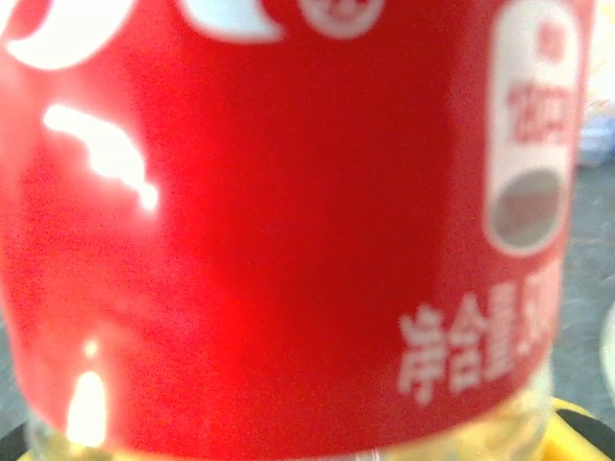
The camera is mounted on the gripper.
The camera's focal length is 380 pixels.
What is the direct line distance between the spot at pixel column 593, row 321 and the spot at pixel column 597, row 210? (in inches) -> about 4.9 inches
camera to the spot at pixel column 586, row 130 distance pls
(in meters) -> about 0.411 meters
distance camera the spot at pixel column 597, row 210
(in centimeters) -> about 39.4 centimeters
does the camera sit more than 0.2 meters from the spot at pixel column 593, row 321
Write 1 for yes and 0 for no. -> 1
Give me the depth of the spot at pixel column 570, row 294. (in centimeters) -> about 35.7 centimeters
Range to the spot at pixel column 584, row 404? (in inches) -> about 12.1 inches
